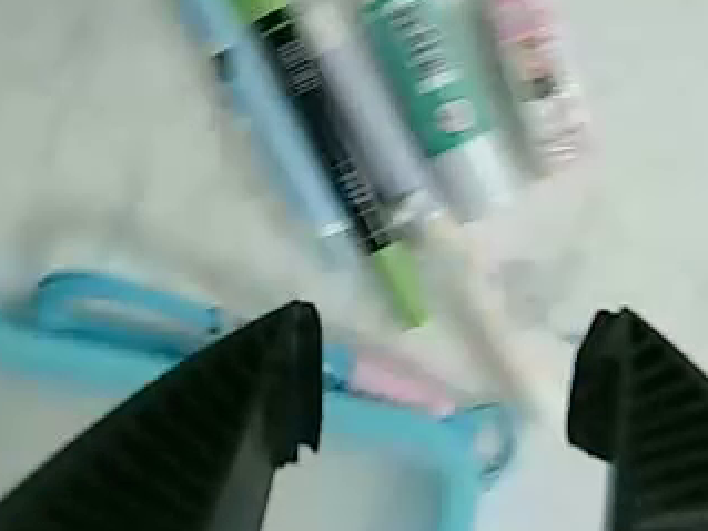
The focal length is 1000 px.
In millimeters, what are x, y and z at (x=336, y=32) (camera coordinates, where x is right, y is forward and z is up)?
(-5, 303, 72)

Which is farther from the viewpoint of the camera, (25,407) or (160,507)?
(25,407)

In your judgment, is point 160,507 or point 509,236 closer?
point 160,507

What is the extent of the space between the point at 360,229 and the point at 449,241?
0.090ft

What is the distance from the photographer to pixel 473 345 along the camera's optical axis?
0.308 metres

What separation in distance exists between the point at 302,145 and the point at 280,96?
0.016 meters

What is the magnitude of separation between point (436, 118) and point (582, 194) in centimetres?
5.4

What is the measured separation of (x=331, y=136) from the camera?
0.301 m

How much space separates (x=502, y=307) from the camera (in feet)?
1.015

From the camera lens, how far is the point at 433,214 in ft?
0.997

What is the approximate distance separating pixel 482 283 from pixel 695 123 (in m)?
0.085

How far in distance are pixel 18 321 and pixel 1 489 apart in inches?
1.96

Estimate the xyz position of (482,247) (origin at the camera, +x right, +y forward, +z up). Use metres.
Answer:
(0.040, 0.309, 0.005)

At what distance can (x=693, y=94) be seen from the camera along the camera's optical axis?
310mm

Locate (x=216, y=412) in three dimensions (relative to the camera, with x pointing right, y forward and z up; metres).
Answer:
(-0.016, 0.115, -0.017)

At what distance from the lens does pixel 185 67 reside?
0.302 meters

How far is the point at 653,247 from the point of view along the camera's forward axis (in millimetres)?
311

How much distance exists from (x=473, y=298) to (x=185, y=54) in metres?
0.115

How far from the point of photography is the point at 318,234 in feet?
1.003

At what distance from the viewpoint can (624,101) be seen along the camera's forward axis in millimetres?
309
